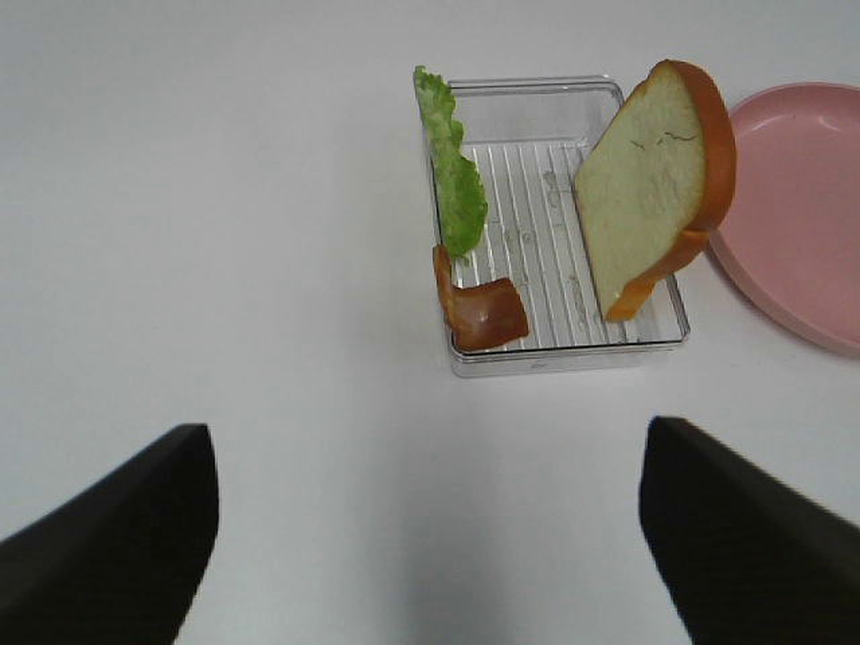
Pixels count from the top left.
> The pale top bread slice at column 655, row 184 on the left side of the tool?
no
> How far ahead of the fingertips, along the approach axis, is the pale top bread slice at column 655, row 184 (centimetres)?
25.1 cm
> Distance of the plate at column 786, row 241 from the lens (centimetres)?
45.0 cm
